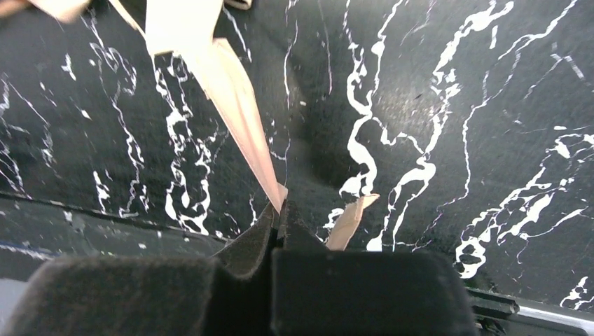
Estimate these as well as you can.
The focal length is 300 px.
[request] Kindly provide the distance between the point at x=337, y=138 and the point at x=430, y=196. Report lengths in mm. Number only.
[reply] 82
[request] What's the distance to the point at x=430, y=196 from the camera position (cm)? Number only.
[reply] 22.4
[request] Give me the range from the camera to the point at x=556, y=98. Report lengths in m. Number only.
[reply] 0.181
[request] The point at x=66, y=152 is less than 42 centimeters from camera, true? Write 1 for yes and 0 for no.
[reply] 1
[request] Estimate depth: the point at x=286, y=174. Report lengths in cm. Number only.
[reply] 23.2
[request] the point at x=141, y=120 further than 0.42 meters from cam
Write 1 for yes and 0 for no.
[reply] 0
